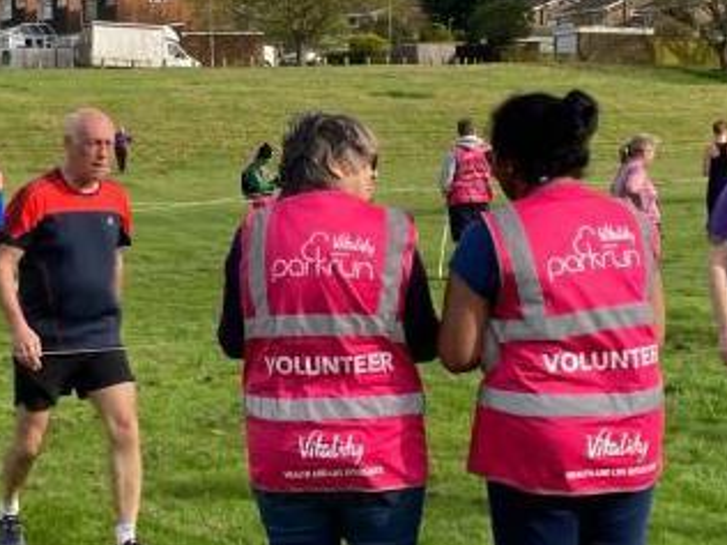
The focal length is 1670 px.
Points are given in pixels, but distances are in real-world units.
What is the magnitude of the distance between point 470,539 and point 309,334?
12.6ft

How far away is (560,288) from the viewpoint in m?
4.47

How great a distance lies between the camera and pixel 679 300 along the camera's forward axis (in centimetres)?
1747

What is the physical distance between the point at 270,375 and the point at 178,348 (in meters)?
10.6

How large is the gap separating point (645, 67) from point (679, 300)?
59.8 m

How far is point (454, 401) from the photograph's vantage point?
12.1 m

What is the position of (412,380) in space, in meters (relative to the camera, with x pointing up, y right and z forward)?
(-0.31, 0.14, 4.72)

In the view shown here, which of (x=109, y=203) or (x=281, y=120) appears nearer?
(x=109, y=203)

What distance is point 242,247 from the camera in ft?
15.8

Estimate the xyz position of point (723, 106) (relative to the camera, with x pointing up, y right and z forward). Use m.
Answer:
(5.91, 12.80, 58.84)

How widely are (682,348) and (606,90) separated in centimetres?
5016

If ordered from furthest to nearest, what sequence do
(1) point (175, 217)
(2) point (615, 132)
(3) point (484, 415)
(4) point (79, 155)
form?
(2) point (615, 132) → (1) point (175, 217) → (4) point (79, 155) → (3) point (484, 415)

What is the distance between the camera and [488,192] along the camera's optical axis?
20377mm

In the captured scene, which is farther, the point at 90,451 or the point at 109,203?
the point at 90,451

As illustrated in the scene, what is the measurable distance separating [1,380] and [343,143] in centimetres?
945

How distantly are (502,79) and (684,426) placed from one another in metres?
56.0

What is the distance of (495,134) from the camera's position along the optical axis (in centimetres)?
459

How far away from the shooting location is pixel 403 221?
4741 mm

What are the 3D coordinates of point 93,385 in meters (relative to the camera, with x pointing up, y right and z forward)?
(-0.52, -1.24, 7.85)

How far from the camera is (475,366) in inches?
180

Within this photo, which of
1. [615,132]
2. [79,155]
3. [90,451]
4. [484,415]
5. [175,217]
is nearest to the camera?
[484,415]

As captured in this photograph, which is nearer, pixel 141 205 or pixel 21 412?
pixel 21 412

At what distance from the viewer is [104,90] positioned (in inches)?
2322
